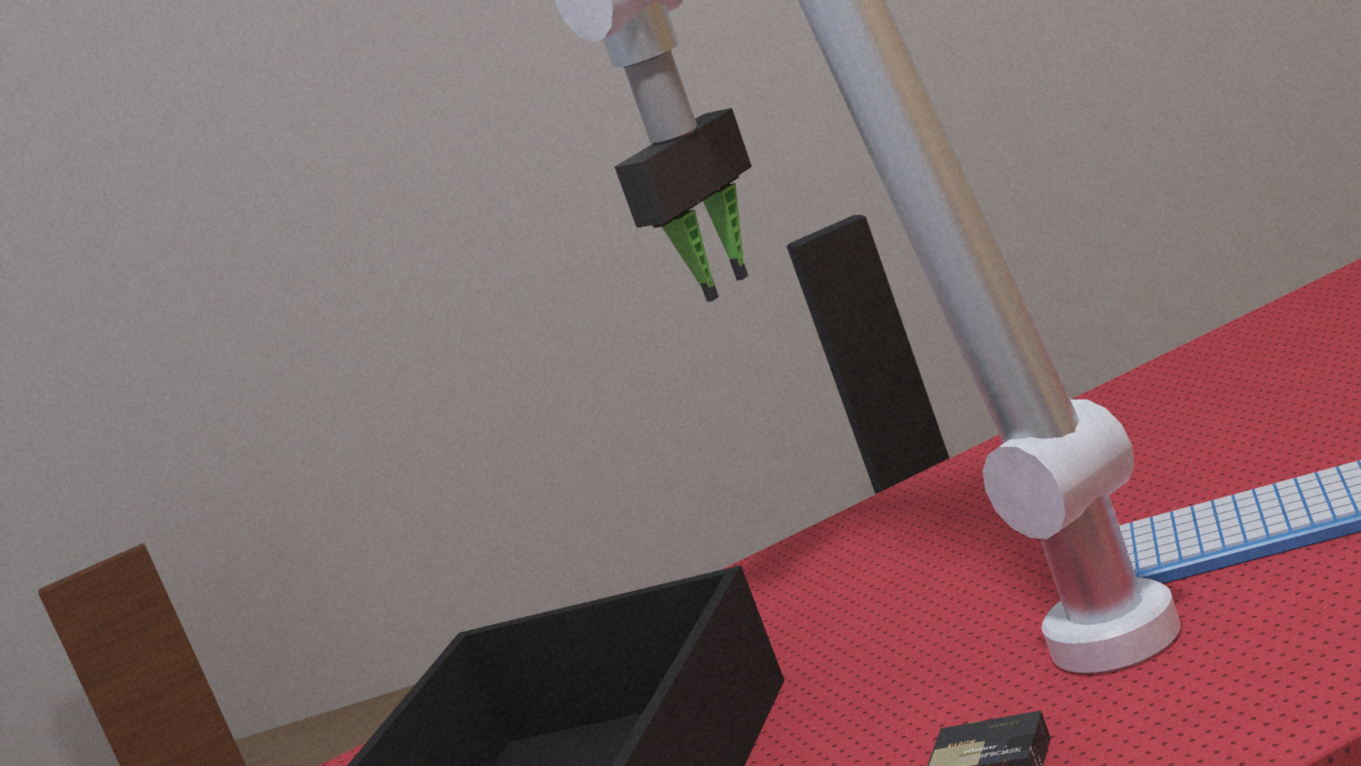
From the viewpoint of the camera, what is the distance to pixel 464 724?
178.5 cm

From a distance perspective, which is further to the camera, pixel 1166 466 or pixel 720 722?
pixel 1166 466

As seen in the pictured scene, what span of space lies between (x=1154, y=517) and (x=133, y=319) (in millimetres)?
2788

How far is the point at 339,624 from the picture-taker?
13.738 feet

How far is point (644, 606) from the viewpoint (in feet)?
5.789

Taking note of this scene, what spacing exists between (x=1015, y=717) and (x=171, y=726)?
2.681 metres

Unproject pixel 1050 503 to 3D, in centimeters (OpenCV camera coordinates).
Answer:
(29.3, 9.5, 150.9)

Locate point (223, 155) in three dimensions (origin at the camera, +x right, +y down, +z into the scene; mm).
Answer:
(-941, -469, 3921)

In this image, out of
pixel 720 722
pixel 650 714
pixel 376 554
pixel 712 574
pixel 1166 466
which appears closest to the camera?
pixel 650 714

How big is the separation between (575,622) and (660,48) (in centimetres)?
53.8

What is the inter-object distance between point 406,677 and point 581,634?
2.502m

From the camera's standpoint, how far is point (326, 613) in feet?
13.725

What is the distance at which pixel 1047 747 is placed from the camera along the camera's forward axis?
4.787ft

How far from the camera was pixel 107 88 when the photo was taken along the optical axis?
390.7 centimetres

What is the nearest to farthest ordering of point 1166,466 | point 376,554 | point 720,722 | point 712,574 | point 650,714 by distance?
1. point 650,714
2. point 720,722
3. point 712,574
4. point 1166,466
5. point 376,554

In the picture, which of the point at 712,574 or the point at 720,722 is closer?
the point at 720,722

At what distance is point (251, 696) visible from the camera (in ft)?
13.966

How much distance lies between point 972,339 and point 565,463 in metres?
2.569

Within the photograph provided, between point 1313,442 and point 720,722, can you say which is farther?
point 1313,442

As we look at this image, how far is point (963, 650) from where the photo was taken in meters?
1.684

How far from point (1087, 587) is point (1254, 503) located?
10.31 inches

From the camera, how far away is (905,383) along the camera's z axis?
3067 mm

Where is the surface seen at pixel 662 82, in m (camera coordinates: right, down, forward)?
(-0.016, -0.270, 1.708)
